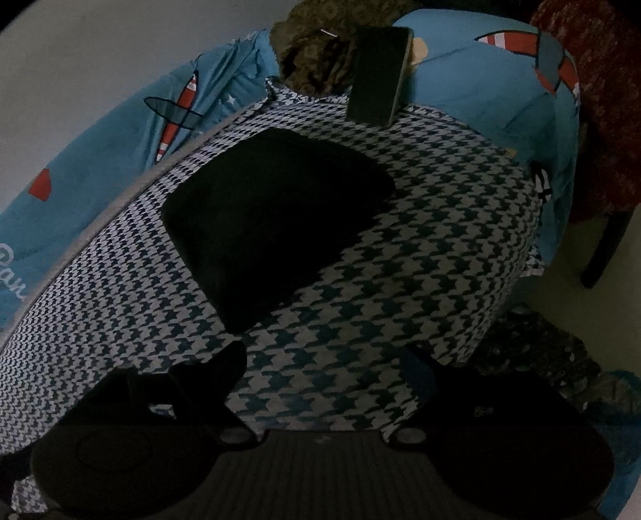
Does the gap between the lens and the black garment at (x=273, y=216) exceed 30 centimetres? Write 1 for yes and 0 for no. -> 0
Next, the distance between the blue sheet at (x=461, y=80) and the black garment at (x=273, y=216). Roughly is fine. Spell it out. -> thirty centimetres
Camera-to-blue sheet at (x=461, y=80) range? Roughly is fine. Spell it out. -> twenty-nine centimetres
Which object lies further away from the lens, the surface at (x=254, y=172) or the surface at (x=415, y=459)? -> the surface at (x=254, y=172)
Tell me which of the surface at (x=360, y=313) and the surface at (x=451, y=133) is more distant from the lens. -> the surface at (x=451, y=133)
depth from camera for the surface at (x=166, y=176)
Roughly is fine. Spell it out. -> forty-five centimetres
